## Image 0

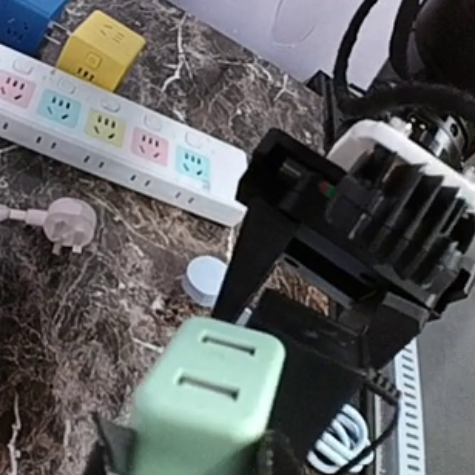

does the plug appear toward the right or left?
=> left
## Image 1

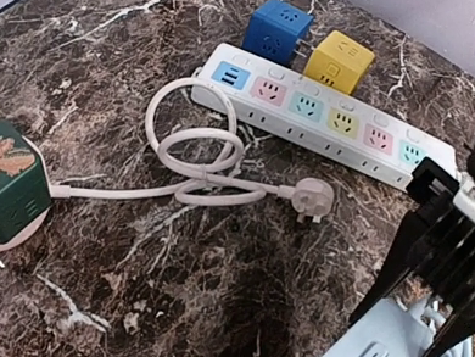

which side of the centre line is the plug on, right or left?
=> right
